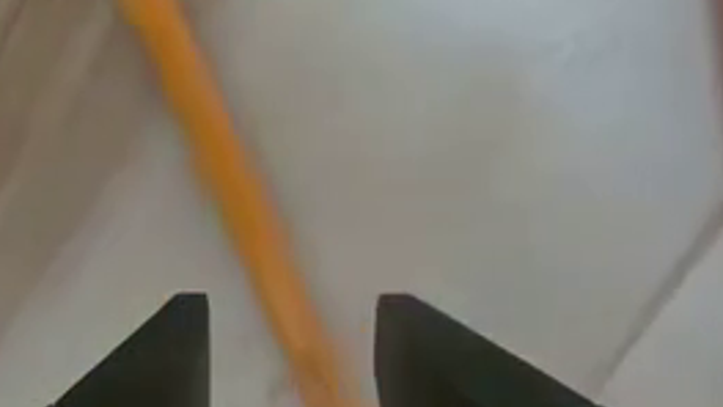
> Calculate the distance from the spot at (608, 375) to the thin orange pencil near (182, 86). (Unit: centimetres) Format: JSON
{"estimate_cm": 9.2}
> Calculate the distance from the spot at (454, 61) to the spot at (628, 50). (Unit: centimetres) Format: JSON
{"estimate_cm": 2.9}
> Calculate the distance from the spot at (356, 240) to the spot at (281, 364). (Unit: centimetres) Format: JSON
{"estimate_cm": 2.5}
